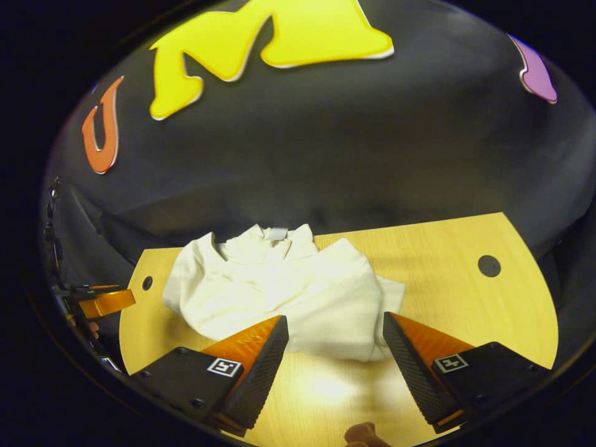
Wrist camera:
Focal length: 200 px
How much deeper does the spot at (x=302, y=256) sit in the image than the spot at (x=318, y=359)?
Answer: 6.1 in.
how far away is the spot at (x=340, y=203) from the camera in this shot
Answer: 14.6 in.
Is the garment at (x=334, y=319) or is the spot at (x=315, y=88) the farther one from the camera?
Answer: The garment at (x=334, y=319).
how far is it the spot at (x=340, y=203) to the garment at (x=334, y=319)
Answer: 9.2 in.
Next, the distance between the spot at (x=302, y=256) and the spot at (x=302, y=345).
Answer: 7.4 in.
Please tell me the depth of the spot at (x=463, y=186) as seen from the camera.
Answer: 11.3 in.
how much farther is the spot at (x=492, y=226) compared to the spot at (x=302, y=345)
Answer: 2.0 in.
